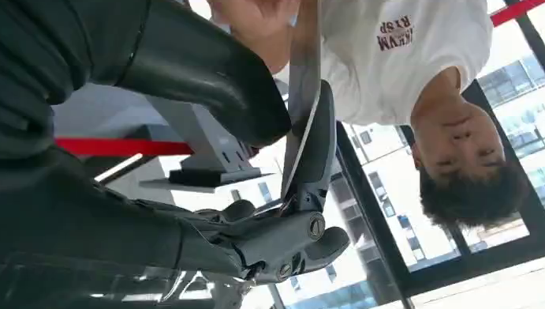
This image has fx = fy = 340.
depth check: the surface at (202,167) vs the surface at (427,2), which is farther
Answer: surface at (202,167)
How distant is the surface at (202,167) from the surface at (221,178) (inches)? Just the number.
Answer: 3.9
Which is closer to the camera if you compare the surface at (440,47) and the surface at (221,178)?
Answer: surface at (440,47)
What is the distance between the camera and the surface at (206,163) (inches)? Just the number.
Answer: 48.6
Please report the distance between the lens and the surface at (420,22). Give it in inches. Just the number.
Answer: 26.3
